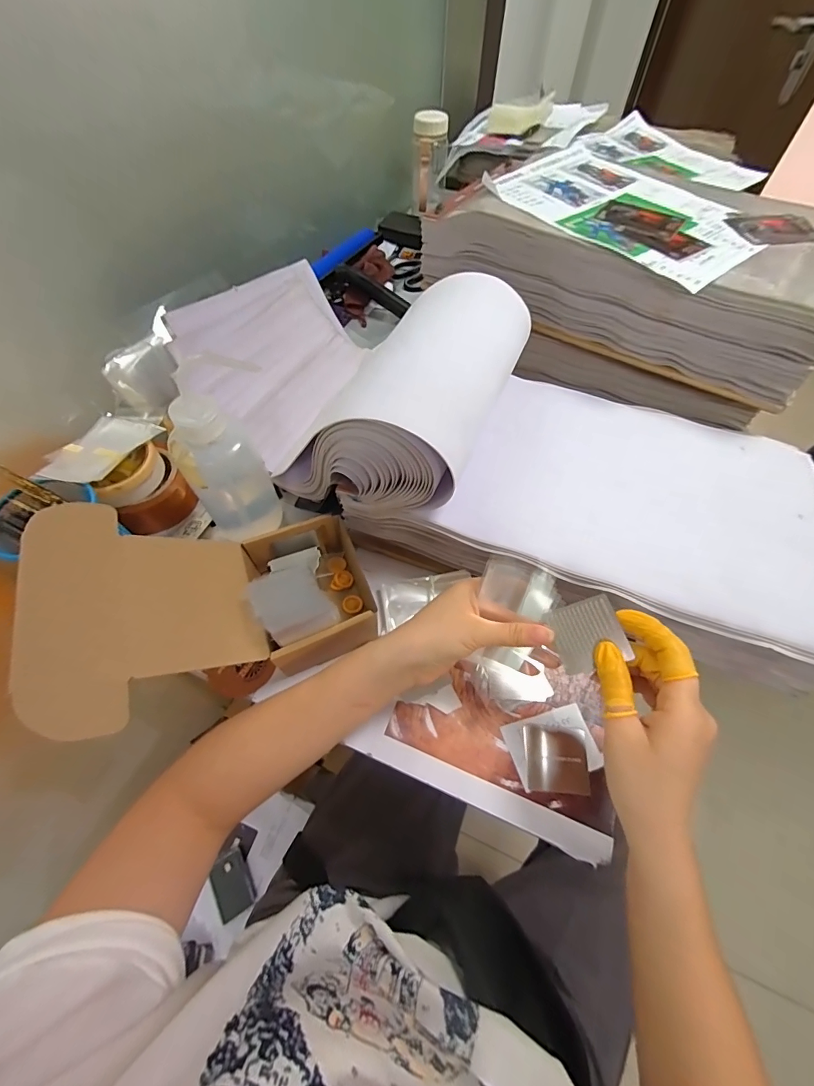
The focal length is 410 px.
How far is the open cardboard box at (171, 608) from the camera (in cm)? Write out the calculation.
Endpoints: (13, 622), (377, 622)
True size ≈ 31.3 cm
Size in the image = 377 - 13 = 364 px
Distance from the camera = focal length × true size / size in the image = 410 × 31.3 / 364 = 35.3 cm
